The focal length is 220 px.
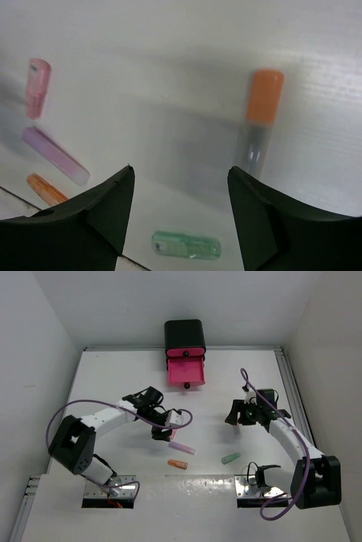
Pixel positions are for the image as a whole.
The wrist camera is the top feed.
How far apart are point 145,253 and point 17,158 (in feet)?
0.848

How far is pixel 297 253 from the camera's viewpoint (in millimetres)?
61

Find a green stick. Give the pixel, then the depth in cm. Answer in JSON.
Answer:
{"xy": [186, 245], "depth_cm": 25.1}

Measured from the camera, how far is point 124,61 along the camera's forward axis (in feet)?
0.784

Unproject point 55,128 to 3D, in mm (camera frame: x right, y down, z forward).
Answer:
(-180, -14, 306)

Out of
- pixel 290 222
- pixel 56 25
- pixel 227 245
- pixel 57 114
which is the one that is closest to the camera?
pixel 290 222

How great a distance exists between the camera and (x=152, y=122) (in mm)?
242

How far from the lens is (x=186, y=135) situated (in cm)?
23.0

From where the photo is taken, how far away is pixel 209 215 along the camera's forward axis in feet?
0.788

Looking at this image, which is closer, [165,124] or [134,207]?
[165,124]

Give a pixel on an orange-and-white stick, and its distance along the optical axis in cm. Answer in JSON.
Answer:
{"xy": [260, 120], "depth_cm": 18.7}

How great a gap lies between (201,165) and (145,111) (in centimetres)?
8.3

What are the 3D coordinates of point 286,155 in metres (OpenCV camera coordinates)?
(0.090, 0.015, 0.196)

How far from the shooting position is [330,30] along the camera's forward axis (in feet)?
0.537

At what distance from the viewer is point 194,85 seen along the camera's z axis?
0.215m

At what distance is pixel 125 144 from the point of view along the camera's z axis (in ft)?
0.865

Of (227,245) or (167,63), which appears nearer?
(167,63)

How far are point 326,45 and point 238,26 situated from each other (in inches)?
2.76

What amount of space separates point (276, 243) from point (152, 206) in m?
0.214
